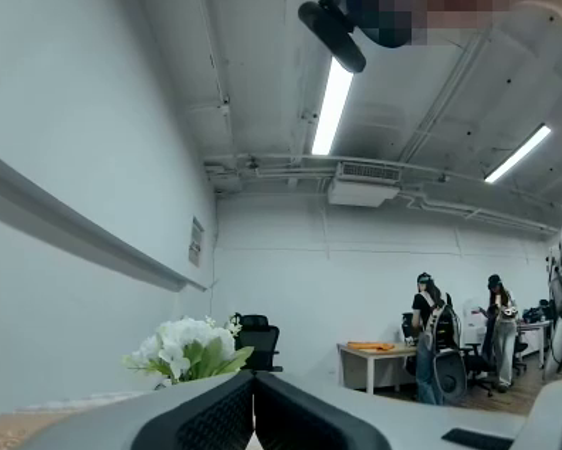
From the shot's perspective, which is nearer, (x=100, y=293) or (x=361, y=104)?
(x=100, y=293)

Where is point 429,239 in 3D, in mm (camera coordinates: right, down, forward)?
(2589, 161, 3446)

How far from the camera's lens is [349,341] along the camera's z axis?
8.751 feet

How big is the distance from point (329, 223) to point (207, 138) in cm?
213.3

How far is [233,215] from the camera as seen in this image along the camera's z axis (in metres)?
3.324

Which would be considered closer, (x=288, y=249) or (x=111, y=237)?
(x=111, y=237)

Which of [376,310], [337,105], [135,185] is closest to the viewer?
[135,185]

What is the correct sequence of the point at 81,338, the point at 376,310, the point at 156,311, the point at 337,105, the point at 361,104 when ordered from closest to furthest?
the point at 81,338, the point at 156,311, the point at 337,105, the point at 361,104, the point at 376,310

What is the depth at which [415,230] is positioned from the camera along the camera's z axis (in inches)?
137.26

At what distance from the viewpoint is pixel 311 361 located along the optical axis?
251.9 centimetres

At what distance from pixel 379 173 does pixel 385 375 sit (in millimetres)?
2783

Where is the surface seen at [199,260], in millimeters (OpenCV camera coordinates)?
(-1004, 421, 2476)

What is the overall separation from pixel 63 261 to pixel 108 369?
77.0cm

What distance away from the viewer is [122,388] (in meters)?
0.961

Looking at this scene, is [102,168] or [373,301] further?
[373,301]

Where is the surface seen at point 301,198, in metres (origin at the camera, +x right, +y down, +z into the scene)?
(0.335, -0.440, 3.528)

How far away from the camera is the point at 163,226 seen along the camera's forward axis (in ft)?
5.331

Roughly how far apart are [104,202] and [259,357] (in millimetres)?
1868

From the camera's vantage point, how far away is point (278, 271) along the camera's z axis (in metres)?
3.005

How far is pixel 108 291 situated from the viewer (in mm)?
1058

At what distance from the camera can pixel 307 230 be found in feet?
10.846

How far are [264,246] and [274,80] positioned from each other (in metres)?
2.115

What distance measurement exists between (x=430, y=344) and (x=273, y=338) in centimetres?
151.4
